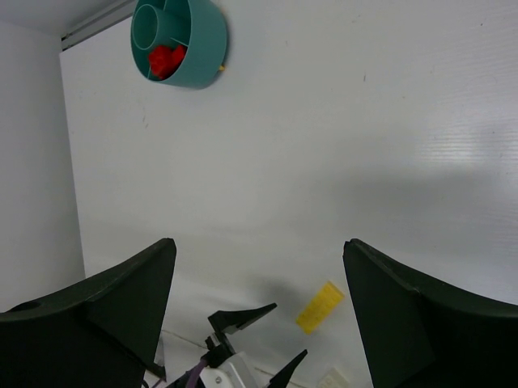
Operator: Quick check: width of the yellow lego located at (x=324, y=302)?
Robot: Roughly 3.1 cm.
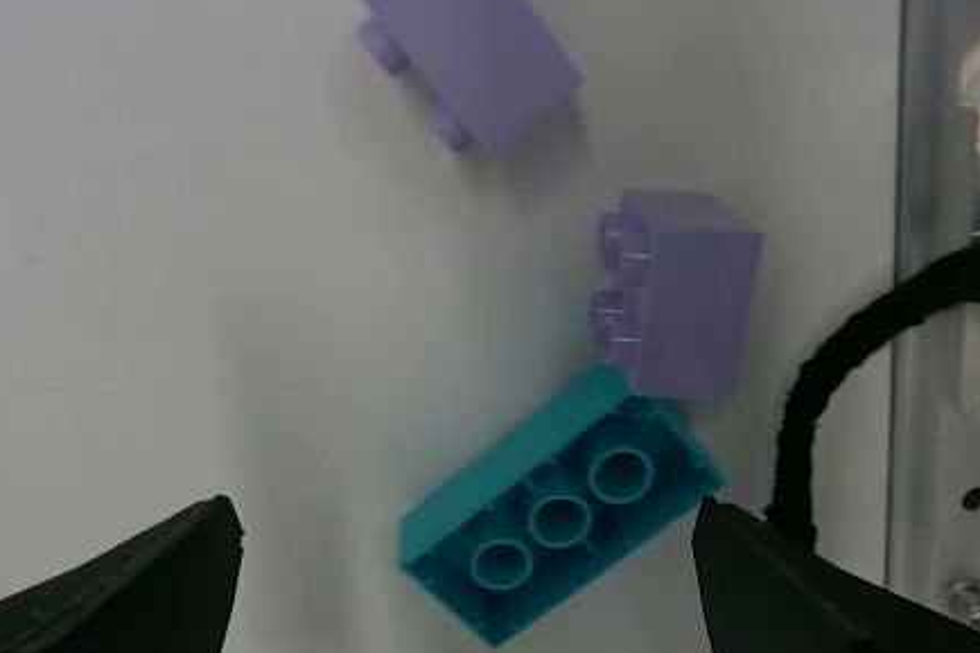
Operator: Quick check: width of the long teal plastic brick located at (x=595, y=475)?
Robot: Roughly 3.5 cm.
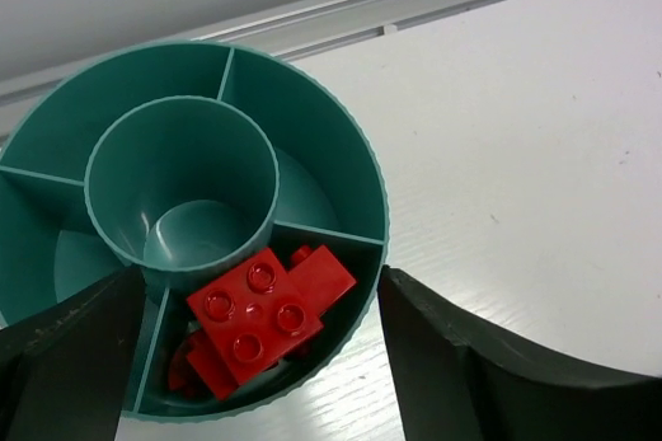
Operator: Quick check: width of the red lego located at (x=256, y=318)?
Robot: Roughly 3.1 cm.
